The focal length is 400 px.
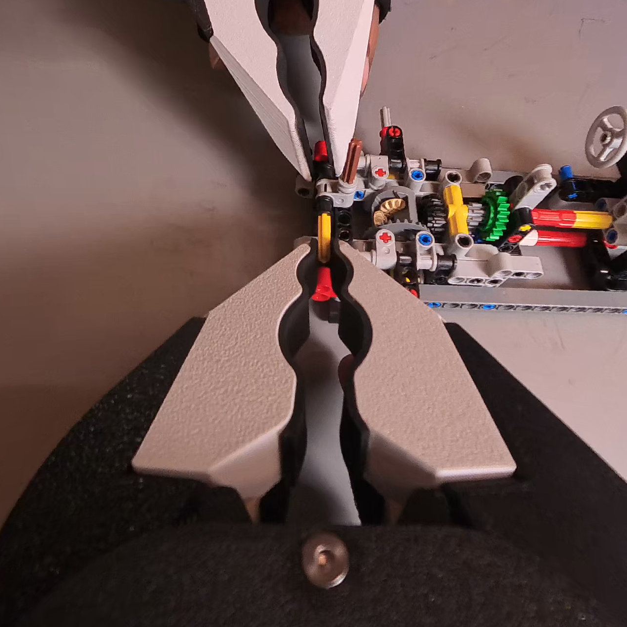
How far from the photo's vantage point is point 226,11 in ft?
0.455

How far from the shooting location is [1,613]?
53 mm

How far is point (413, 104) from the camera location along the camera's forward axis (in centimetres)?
21.6

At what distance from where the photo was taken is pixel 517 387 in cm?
7.8

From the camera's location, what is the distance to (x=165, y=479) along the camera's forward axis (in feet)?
0.216

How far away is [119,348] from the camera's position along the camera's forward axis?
16.1cm

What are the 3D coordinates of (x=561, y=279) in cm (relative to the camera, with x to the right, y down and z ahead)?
(11.7, -1.7, 18.2)

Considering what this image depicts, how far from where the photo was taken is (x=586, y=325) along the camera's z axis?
17.4cm

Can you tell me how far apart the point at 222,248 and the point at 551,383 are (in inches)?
6.01

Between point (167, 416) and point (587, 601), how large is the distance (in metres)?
0.066

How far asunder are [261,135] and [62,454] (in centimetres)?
17.8

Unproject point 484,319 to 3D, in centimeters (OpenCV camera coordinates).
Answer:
(7.6, 0.2, 17.2)

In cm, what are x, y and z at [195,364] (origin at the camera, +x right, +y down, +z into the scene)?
(-2.5, 1.0, 8.5)

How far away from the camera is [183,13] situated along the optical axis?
0.232 metres

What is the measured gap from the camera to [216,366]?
8.4 cm

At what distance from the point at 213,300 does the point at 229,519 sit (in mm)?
120
